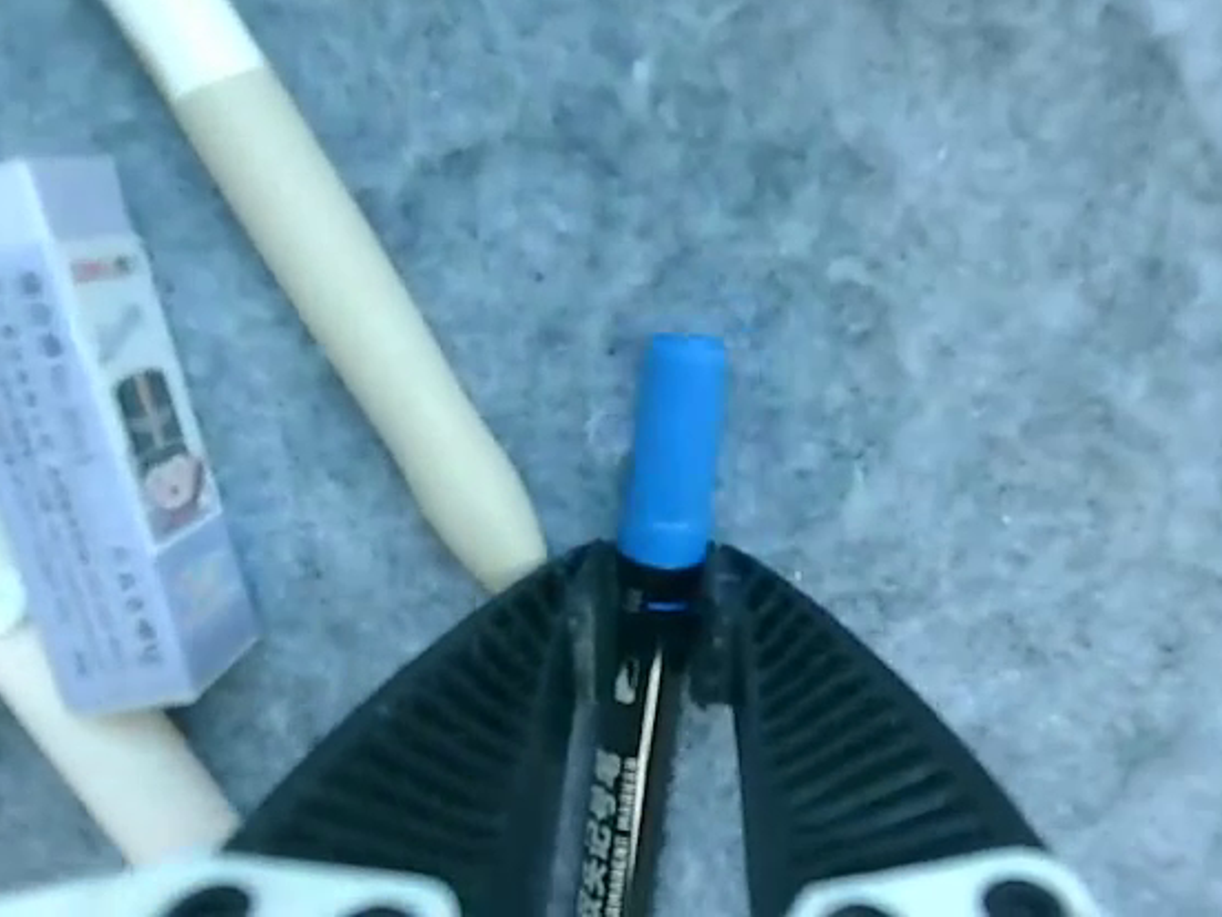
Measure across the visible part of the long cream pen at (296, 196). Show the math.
True size ~ 1.1 cm
Edge pixels: (246, 228), (336, 171)
Apparent size = sqrt((336 - 246)**2 + (228 - 171)**2) = 107 px
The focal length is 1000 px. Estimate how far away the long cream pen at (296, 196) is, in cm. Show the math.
Distance from the camera = focal length * true size / apparent size = 1000 * 1.1 / 107 = 10.3 cm
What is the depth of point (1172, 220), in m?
0.108
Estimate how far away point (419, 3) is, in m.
0.105
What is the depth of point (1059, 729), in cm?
12.3
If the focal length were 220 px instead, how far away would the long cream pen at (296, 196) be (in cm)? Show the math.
Distance from the camera = focal length * true size / apparent size = 220 * 1.1 / 107 = 2.3 cm
